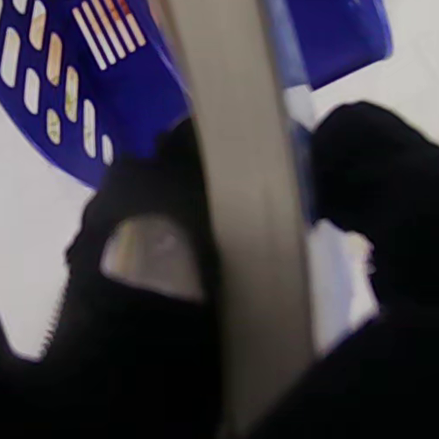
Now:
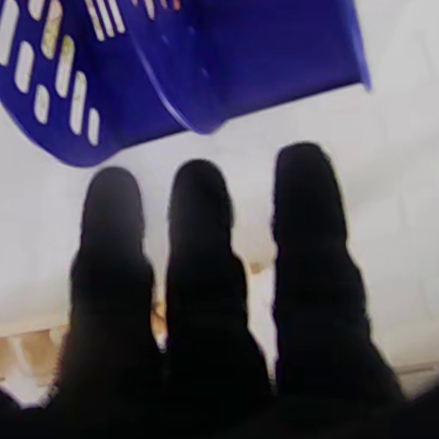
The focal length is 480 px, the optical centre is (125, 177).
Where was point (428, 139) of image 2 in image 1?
out of view
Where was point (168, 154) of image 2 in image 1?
hidden
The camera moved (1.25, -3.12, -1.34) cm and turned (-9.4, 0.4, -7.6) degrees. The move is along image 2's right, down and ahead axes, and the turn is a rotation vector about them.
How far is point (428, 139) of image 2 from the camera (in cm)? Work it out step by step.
Same point in image 1: out of view, so can't triangulate
Depth ≈ 45.9 cm
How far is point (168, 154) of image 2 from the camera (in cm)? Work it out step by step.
Same point in image 1: hidden, so can't triangulate
Depth ≈ 51.8 cm
